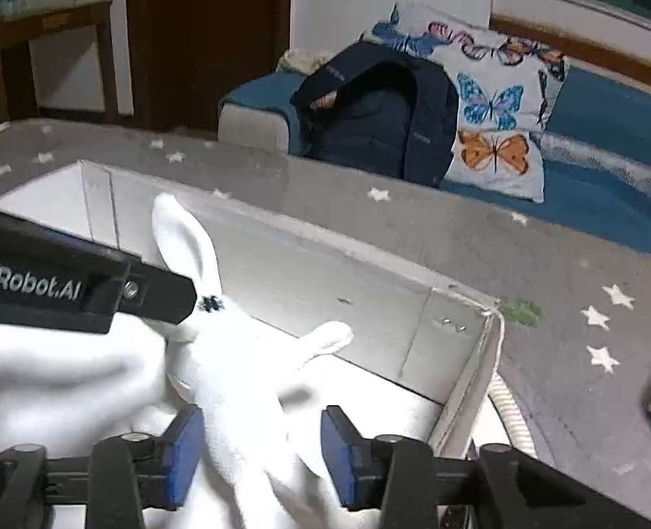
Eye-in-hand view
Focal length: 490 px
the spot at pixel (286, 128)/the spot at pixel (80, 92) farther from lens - the spot at pixel (80, 92)
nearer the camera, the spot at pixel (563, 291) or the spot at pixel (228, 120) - the spot at pixel (563, 291)
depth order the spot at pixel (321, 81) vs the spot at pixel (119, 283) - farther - the spot at pixel (321, 81)
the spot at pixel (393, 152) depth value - 1181 mm
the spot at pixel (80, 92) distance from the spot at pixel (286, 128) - 1835 mm
